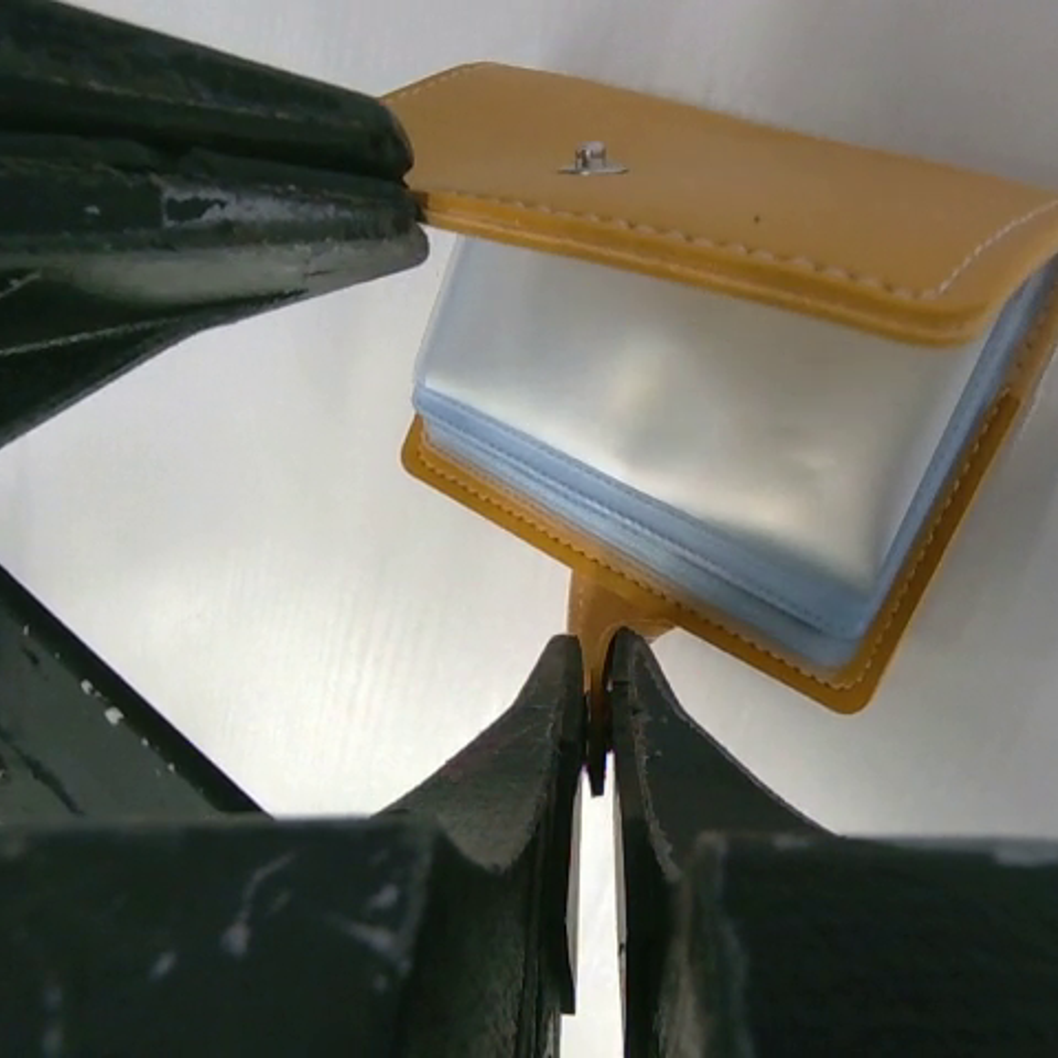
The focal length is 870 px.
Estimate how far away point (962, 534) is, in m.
0.14
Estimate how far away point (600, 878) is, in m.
0.11
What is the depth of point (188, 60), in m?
0.07
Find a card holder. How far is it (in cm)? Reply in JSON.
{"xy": [741, 402], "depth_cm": 11.8}
